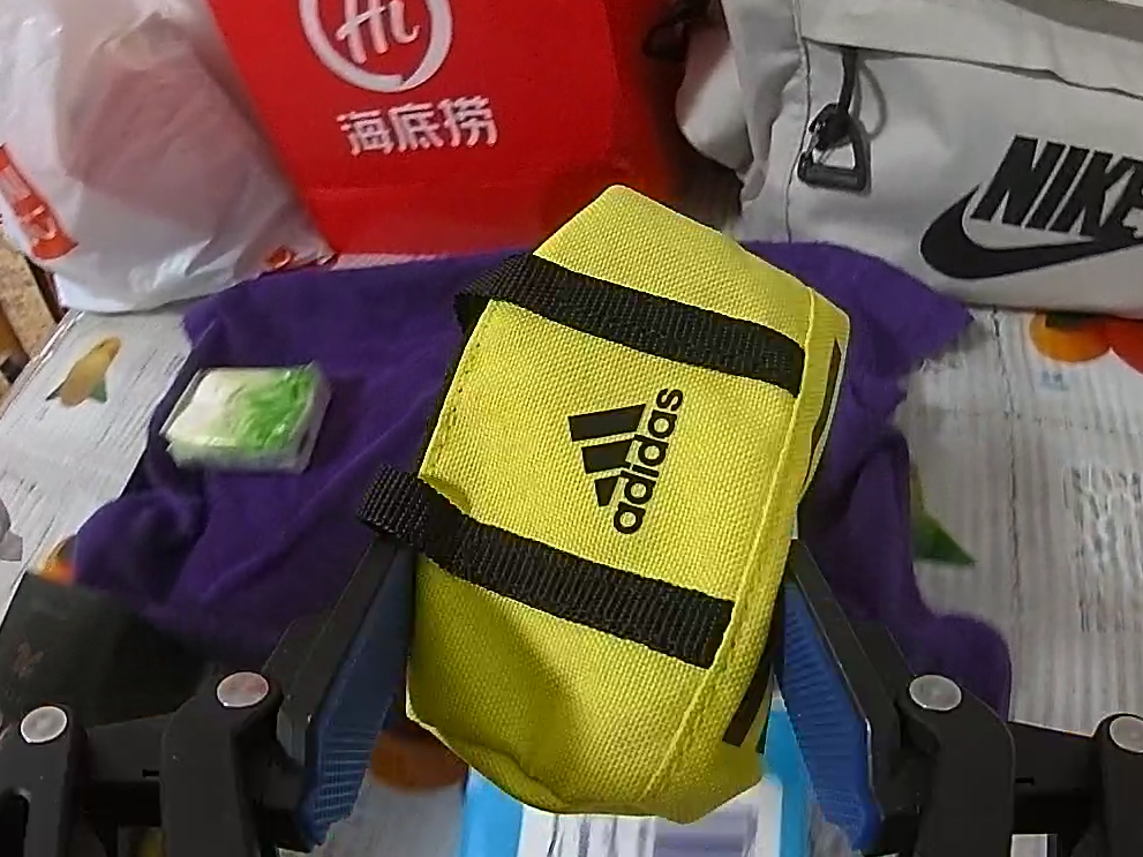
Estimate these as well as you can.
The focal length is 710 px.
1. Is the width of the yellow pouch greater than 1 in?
yes
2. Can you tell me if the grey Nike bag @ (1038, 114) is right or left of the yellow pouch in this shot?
right
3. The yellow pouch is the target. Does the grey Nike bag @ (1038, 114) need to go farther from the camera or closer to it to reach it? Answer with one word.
closer
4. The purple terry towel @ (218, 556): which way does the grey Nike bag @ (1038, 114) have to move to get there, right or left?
left
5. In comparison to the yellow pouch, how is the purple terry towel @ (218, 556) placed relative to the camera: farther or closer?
farther
